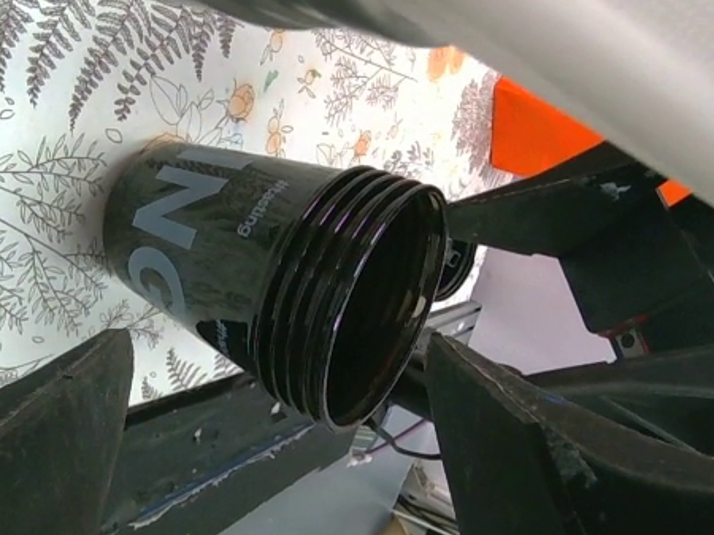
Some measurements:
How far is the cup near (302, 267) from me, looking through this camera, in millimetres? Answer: 180 mm
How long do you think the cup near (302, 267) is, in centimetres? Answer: 13.1 cm
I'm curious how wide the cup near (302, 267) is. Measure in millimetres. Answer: 68 mm
